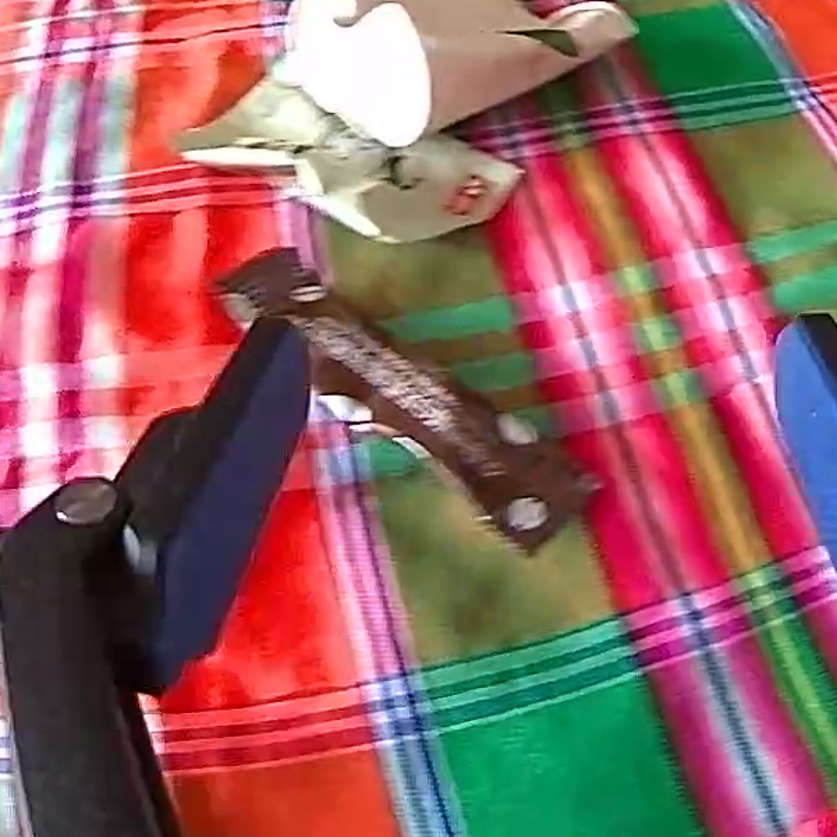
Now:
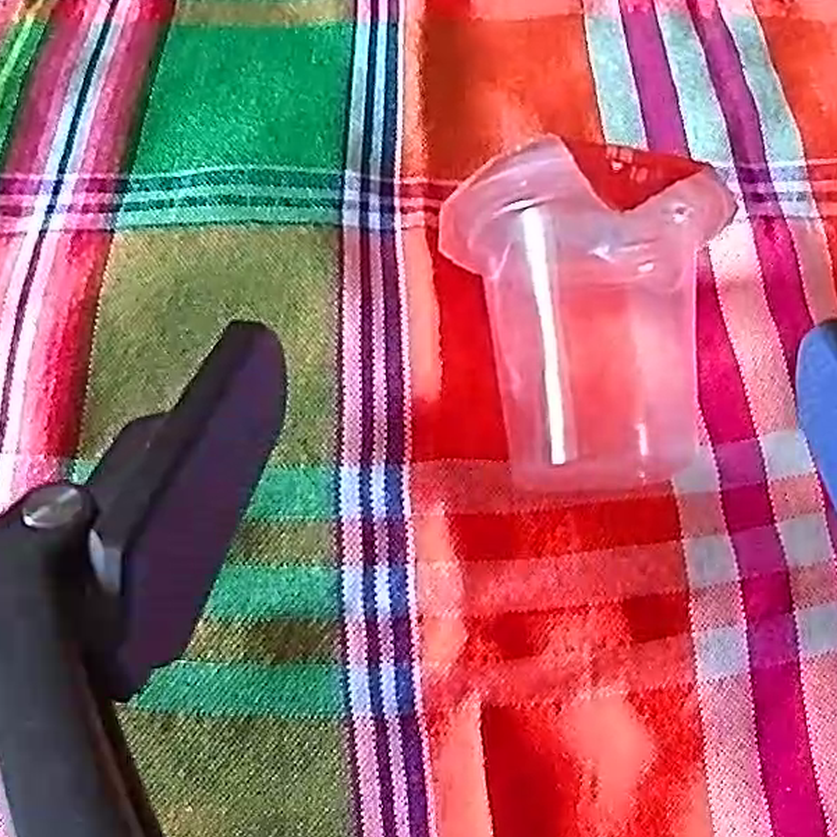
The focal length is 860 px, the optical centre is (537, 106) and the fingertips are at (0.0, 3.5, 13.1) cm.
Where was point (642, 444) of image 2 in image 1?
out of view
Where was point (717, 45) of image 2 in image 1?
[93, 98]
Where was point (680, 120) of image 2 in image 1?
[43, 157]
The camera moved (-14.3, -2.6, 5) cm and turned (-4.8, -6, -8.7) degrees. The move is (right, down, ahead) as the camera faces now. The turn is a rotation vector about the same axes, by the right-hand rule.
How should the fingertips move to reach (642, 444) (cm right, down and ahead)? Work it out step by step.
Match in image 1: out of view, so can't triangulate
Depth by eye ≈ 12.4 cm
Right of the camera ≈ 1.6 cm
Down from the camera ≈ 5.2 cm
Offset = (right, down, depth) - fingertips = (1.6, 5.2, 12.4) - (0.0, 3.5, 13.1) = (1.6, 1.7, -0.7) cm
If I closed now, would that point be between the fingertips? maybe
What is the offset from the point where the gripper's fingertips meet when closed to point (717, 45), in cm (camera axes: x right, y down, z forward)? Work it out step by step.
Match in image 1: (93, 98)
Lens distortion: too large to triangulate
Depth by eye ≈ 19.1 cm
Right of the camera = (x - centre x) * depth / focal length = (717 - 537) * 19.1 / 860 = 4.0 cm
Down from the camera = (y - centre y) * depth / focal length = (45 - 106) * 19.1 / 860 = -1.4 cm
Offset = (right, down, depth) - fingertips = (4.0, -1.4, 19.1) - (0.0, 3.5, 13.1) = (4.0, -4.9, 6.0) cm
If I closed now, would that point be between the fingertips? no
